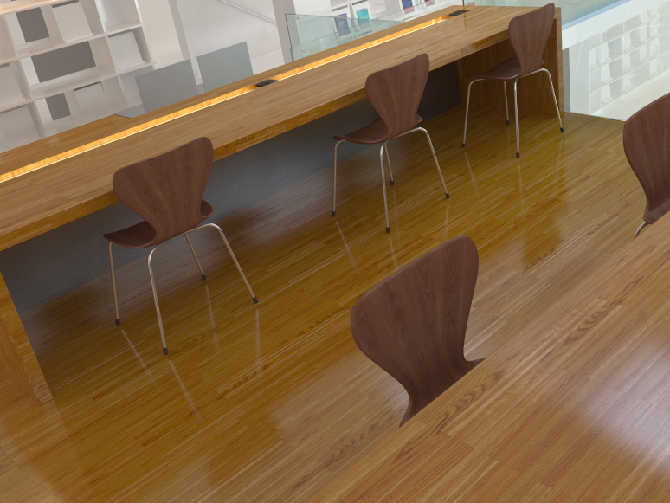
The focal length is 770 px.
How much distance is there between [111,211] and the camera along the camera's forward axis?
3.43 meters

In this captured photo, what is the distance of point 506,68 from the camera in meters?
4.05

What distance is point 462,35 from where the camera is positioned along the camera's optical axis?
12.7 ft

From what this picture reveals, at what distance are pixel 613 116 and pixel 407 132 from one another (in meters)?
1.43

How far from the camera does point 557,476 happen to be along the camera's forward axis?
3.70ft

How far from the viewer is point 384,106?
10.5 feet

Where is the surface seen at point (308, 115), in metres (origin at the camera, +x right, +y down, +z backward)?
(-0.11, -0.55, -3.11)

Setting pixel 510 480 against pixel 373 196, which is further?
pixel 373 196

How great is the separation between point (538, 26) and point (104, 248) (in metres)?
2.33

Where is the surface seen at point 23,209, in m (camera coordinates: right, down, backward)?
(-1.02, -0.14, -2.58)

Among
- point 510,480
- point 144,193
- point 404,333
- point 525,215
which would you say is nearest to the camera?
point 510,480

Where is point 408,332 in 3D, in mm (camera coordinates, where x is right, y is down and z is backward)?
(155, 172, -1617)

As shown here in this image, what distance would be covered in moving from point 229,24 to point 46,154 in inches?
278

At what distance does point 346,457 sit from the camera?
2.13 metres

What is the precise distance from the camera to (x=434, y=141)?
4326 millimetres

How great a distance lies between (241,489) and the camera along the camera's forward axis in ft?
6.87

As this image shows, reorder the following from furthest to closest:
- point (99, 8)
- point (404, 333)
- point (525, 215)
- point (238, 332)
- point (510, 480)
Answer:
1. point (99, 8)
2. point (525, 215)
3. point (238, 332)
4. point (404, 333)
5. point (510, 480)

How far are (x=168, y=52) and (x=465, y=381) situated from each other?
10.8m

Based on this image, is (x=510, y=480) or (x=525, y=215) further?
(x=525, y=215)

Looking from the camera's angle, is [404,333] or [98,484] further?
[98,484]

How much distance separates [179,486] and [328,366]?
24.6 inches

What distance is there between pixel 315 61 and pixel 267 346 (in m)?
1.72

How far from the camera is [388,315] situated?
5.15 ft
